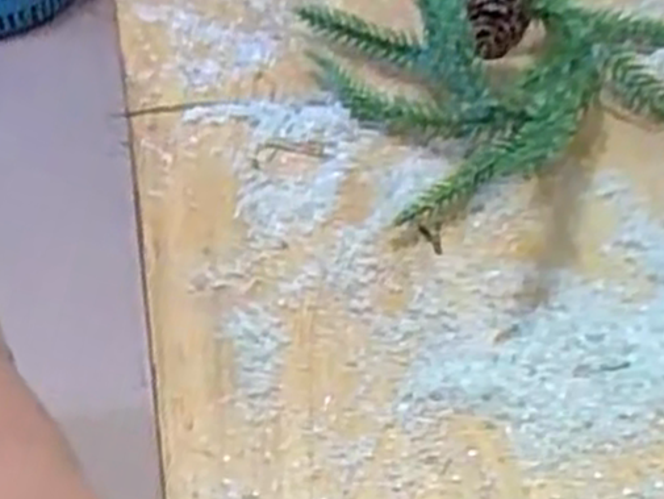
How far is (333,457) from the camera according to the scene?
246mm

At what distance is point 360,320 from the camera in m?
0.28

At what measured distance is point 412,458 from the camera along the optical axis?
244mm

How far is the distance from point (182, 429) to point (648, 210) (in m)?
0.15

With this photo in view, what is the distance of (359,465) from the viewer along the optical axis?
0.24m

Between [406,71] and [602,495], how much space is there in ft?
0.54

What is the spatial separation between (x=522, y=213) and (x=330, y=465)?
0.327 ft

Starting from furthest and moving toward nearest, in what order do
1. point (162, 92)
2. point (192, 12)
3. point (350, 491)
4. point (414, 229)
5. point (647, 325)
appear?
point (192, 12) → point (162, 92) → point (414, 229) → point (647, 325) → point (350, 491)

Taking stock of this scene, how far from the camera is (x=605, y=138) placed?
0.33 metres

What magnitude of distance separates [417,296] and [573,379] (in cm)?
4.8

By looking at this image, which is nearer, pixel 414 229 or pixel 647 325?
pixel 647 325

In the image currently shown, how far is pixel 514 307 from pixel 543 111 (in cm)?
6.3

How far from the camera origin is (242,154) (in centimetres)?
32.8

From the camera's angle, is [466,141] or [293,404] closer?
[293,404]

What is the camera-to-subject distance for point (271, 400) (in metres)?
0.26

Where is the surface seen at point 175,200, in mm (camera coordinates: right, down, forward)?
(-46, -14, 314)

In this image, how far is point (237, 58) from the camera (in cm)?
36.3

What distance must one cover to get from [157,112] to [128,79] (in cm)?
2.4

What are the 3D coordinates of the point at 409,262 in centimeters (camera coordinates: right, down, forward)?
(2.1, 0.4, 29.1)

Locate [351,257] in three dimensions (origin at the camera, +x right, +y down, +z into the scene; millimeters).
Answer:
(5, 2, 292)

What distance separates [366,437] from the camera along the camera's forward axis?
0.25 metres

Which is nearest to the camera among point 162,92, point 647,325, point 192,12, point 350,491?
point 350,491

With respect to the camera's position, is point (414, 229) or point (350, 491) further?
point (414, 229)
